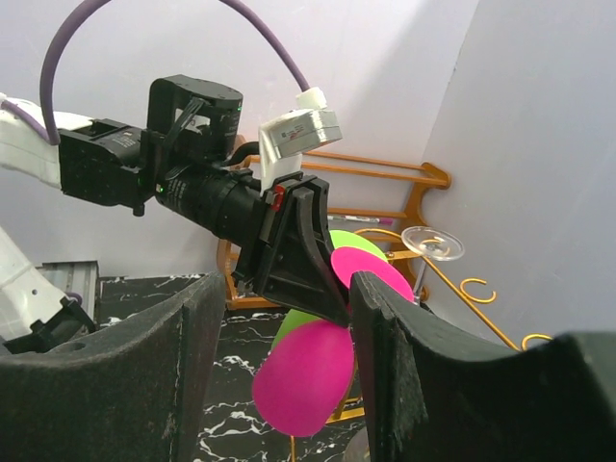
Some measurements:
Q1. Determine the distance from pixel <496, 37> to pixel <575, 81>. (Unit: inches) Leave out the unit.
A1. 8.0

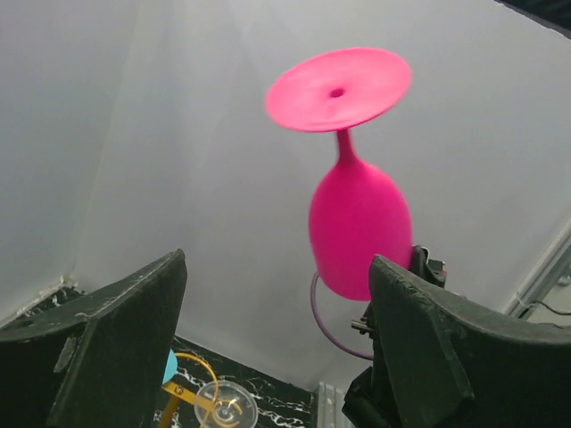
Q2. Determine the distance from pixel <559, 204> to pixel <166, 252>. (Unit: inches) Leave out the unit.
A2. 35.4

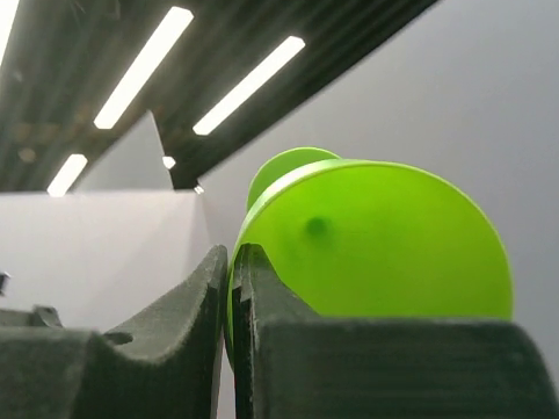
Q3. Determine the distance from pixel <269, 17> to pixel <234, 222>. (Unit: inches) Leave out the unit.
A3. 77.7

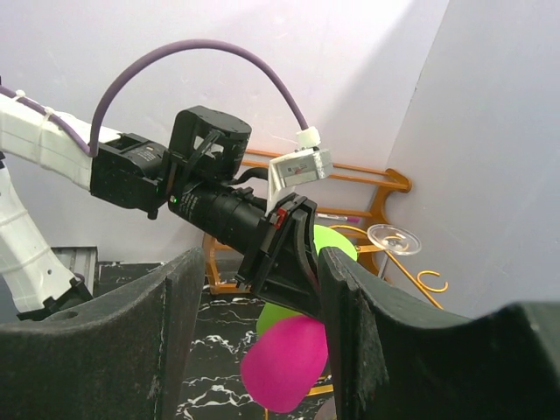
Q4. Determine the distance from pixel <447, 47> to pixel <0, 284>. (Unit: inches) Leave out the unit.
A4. 43.1

